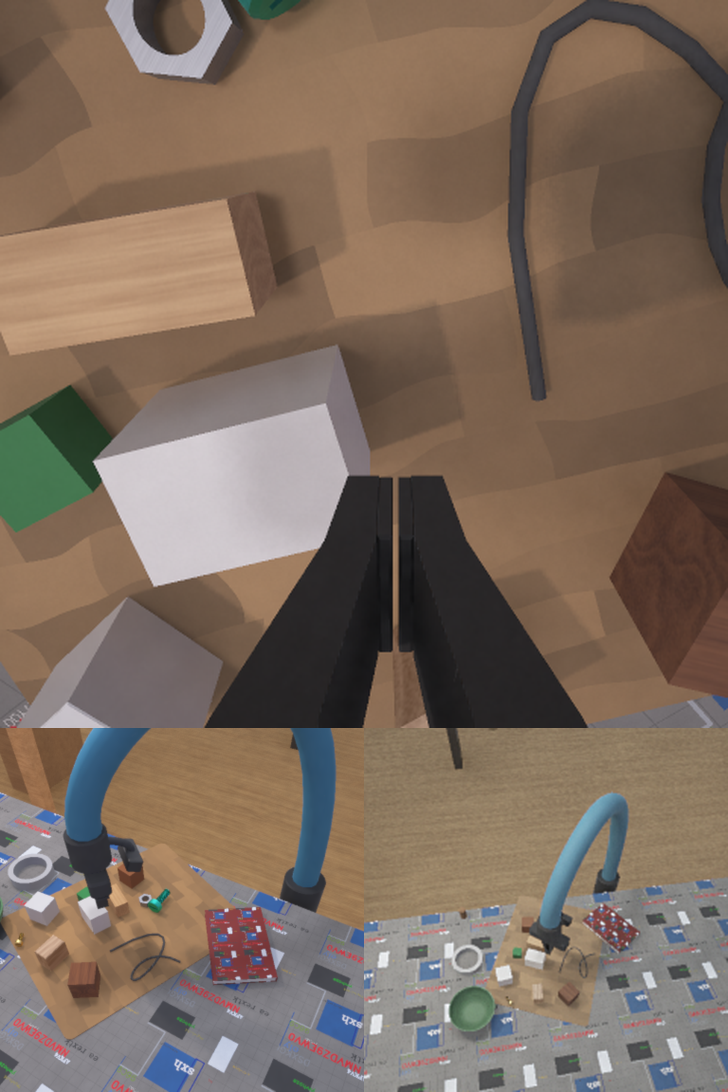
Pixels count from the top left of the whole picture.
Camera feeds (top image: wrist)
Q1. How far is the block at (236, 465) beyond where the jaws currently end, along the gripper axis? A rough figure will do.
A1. 38 mm

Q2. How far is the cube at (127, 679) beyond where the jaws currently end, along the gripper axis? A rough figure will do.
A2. 55 mm

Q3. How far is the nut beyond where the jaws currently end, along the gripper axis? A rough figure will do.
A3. 70 mm

